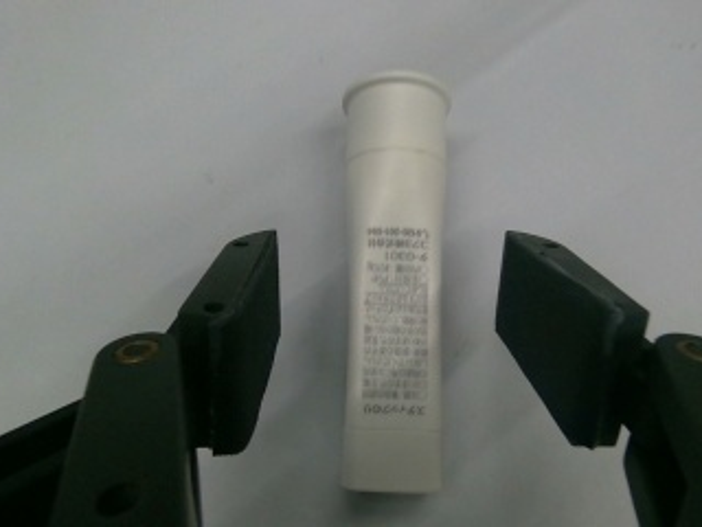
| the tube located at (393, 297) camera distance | 103 mm |
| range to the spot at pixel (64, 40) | 143 mm |
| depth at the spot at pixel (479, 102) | 135 mm |
